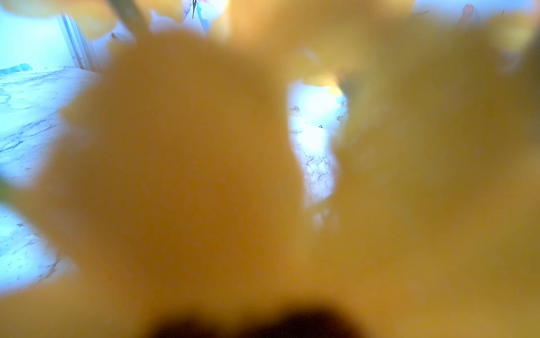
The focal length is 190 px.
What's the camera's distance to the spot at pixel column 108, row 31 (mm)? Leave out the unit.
116
